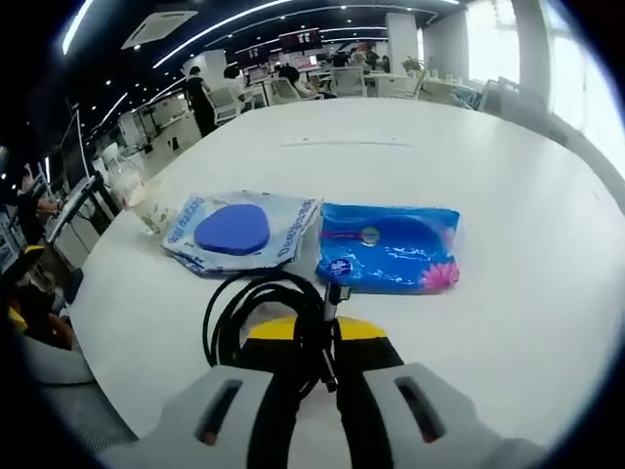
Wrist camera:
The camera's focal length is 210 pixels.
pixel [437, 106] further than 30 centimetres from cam yep
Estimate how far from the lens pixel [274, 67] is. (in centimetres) around 253.2 centimetres
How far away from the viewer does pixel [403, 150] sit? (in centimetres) around 34.9 centimetres
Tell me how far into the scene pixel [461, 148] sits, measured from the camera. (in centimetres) around 34.7 centimetres
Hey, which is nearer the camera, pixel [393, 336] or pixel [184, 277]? pixel [393, 336]
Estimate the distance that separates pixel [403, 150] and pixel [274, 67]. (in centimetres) around 340.6 centimetres
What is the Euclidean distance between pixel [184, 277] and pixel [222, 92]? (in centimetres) around 289.7 centimetres
